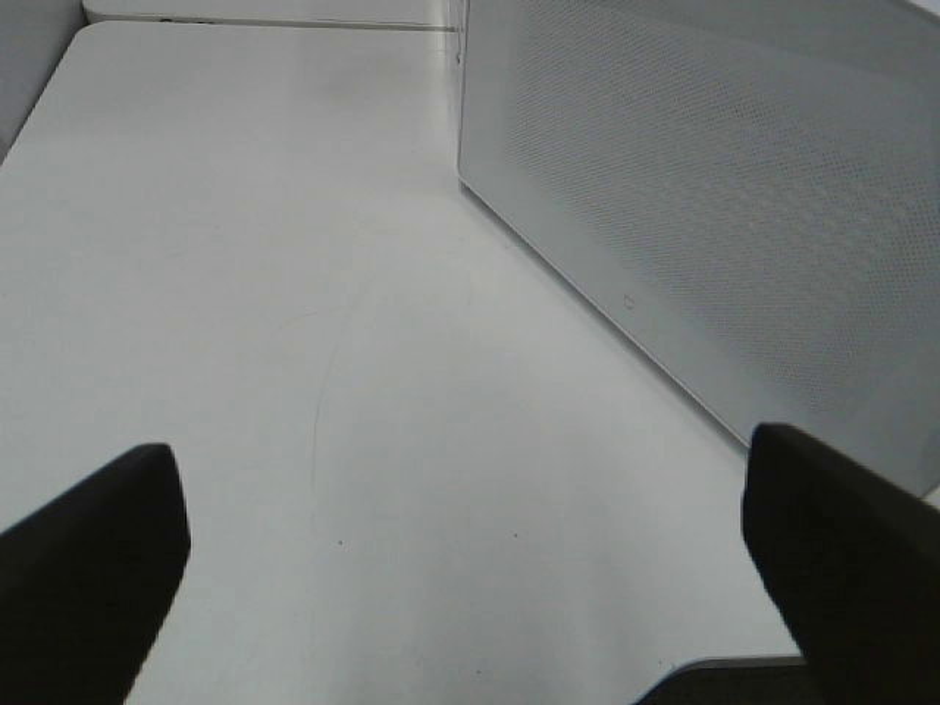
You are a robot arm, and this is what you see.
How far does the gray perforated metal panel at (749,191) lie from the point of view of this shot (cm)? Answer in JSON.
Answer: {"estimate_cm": 32.4}
